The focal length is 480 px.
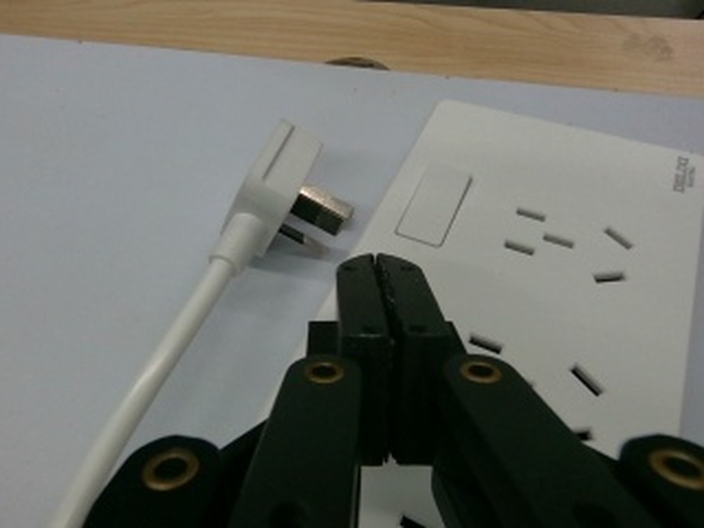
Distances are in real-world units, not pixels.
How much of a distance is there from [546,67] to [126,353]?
0.795 feet

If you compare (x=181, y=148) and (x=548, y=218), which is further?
(x=181, y=148)

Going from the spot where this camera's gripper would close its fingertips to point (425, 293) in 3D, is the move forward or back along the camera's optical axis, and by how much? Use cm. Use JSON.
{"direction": "back", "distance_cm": 2.6}

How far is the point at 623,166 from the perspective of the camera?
0.484ft

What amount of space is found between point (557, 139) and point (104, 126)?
192mm

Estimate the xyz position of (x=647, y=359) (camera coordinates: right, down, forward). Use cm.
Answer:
(6.9, 2.2, 11.4)

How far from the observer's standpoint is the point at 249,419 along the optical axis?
0.135 m

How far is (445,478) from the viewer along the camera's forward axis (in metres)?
0.072

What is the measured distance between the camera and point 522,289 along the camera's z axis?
0.126 meters

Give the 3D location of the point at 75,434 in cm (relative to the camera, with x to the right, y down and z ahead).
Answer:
(-8.1, 5.0, 13.6)

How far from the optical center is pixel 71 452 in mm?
133

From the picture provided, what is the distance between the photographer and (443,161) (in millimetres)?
153

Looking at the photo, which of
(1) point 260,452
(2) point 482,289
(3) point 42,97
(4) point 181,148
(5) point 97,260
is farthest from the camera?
(3) point 42,97

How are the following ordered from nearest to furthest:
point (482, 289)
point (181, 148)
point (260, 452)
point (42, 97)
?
point (260, 452) < point (482, 289) < point (181, 148) < point (42, 97)

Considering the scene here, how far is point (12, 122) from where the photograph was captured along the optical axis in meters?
0.223

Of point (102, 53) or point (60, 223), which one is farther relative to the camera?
point (102, 53)

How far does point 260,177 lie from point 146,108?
11.6cm

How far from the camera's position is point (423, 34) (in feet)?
0.914

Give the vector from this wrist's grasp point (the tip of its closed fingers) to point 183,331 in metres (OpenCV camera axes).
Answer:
(-0.048, 0.011, 0.010)

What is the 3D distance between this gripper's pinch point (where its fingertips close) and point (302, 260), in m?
0.058

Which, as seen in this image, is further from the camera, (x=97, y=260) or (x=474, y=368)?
(x=97, y=260)

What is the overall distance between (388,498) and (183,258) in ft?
0.365

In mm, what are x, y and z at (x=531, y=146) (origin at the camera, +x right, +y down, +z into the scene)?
(57, -38, 155)

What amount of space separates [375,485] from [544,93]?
0.181 metres

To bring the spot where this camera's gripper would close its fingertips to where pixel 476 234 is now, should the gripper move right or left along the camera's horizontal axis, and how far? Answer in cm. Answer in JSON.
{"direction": "right", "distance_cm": 3.1}

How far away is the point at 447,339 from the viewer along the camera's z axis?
2.95 inches
